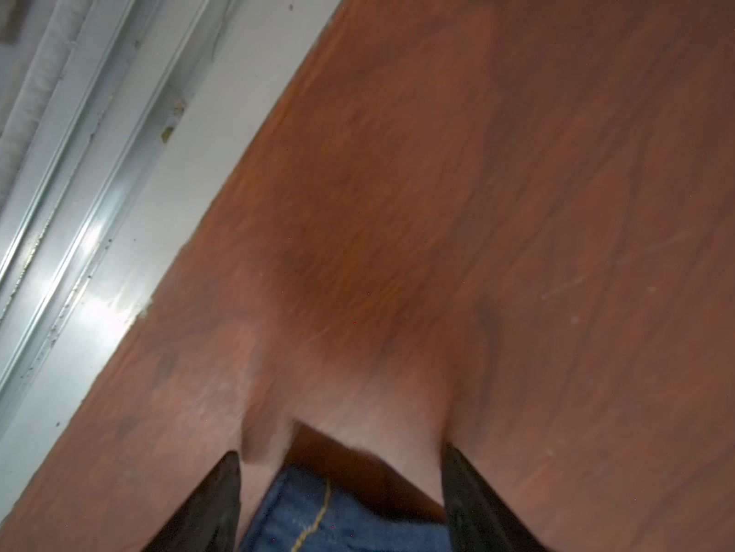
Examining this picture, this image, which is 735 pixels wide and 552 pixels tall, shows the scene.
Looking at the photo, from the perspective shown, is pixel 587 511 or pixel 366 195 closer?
pixel 366 195

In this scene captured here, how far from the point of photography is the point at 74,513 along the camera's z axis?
102mm

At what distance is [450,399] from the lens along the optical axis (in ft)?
0.311

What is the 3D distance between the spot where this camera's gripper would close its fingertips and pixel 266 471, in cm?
2.7

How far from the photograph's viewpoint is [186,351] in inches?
3.51

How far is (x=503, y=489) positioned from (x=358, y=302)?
7.6cm

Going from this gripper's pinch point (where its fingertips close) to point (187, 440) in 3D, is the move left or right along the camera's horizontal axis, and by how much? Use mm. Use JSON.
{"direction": "left", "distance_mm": 51}

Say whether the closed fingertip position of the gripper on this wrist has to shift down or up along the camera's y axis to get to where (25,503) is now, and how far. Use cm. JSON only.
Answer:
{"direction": "down", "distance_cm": 2.5}

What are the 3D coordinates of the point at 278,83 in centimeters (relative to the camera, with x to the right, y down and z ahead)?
(-2.3, -4.6, 7.9)

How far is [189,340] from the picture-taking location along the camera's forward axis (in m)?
0.088

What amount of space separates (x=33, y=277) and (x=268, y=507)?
10.2 centimetres

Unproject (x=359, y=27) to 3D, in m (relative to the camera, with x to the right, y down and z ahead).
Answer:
(-0.002, -0.055, 0.075)

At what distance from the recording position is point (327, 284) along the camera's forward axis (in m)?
0.086

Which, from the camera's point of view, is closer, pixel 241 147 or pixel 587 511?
pixel 241 147

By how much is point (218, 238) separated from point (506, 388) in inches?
3.65

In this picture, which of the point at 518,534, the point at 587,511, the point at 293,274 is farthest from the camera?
the point at 587,511

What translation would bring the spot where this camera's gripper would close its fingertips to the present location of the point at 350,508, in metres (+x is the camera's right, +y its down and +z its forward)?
(0.003, 0.016, 0.005)

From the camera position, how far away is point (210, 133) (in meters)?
0.082

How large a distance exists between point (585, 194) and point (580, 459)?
0.076 m

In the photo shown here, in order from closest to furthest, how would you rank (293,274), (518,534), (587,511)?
(518,534)
(293,274)
(587,511)

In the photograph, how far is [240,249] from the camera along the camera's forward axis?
0.273 ft

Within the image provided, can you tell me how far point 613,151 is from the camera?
0.083 metres

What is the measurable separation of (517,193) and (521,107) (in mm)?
19

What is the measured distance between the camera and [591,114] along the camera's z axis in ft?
0.265

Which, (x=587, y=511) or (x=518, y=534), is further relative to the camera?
(x=587, y=511)

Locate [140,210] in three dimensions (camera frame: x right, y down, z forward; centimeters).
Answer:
(-6.6, -1.8, 8.5)

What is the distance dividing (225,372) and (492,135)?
96 mm
